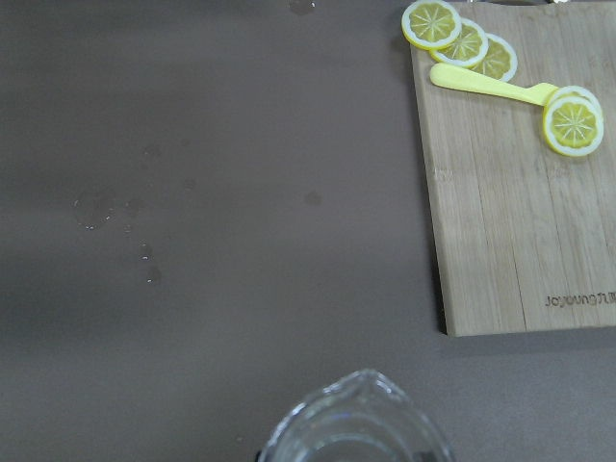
What is the direct line distance between the surface at (386, 134) and the surface at (38, 419)? Use a full sentence.
As the crow flies, the surface at (386, 134) to the surface at (38, 419) is 15.3 inches.
Who is nearer to the camera, the surface at (386, 134) or the surface at (38, 419)? Use a full sentence.
Between the surface at (38, 419) and the surface at (386, 134), the nearer to the camera turns out to be the surface at (38, 419).
How far is the surface at (148, 275) from where the picture was taken? Use a full sentence.
In this image, the depth of the surface at (148, 275) is roughly 15.2 inches.
What's the camera's distance to the surface at (303, 243)? Use a full sentence.
The surface at (303, 243) appears at a camera distance of 15.8 inches.
